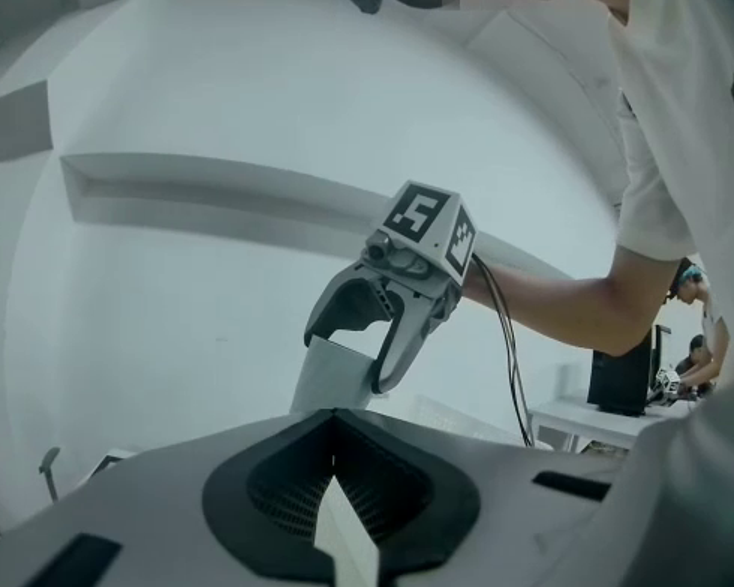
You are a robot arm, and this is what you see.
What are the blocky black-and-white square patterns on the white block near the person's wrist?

They are fiducial tracking markers.

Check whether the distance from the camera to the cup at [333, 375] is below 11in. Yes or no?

yes

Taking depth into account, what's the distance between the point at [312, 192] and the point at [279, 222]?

The straight-line distance between the point at [312, 192] and the point at [279, 222] is 5.3in.

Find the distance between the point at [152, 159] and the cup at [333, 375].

The point at [152, 159] and the cup at [333, 375] sit about 27.4in from each other.

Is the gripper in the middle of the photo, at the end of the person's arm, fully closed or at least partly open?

It is at least partly open, with a gap between its jaws.

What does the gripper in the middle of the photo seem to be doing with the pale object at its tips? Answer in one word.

Holding

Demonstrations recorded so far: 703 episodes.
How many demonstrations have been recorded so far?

So far, 703 episodes have been recorded.

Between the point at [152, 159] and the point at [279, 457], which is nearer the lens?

The point at [279, 457] and the point at [152, 159] differ in depth, and the closer of them is the point at [279, 457].

